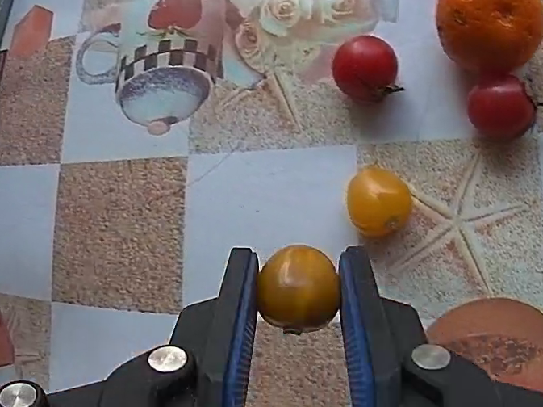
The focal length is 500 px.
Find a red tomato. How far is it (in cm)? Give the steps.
Pixel: (363, 67)
Edges: (358, 36), (372, 103)
Size in pixels = √((372 − 358)² + (103 − 36)²) = 68 px
Physical size ≈ 2.3 cm
Distance from the camera = focal length × physical size / size in pixels = 500 × 2.3 / 68 = 16.9 cm
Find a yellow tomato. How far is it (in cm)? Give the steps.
Pixel: (381, 202)
Edges: (352, 177), (401, 226)
Size in pixels = √((401 − 352)² + (226 − 177)²) = 69 px
Physical size ≈ 2.2 cm
Distance from the camera = focal length × physical size / size in pixels = 500 × 2.2 / 69 = 15.9 cm
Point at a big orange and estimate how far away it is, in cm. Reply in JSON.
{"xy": [489, 9], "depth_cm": 14.5}
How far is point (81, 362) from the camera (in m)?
0.18
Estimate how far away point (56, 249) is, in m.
0.20
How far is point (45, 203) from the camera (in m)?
0.20
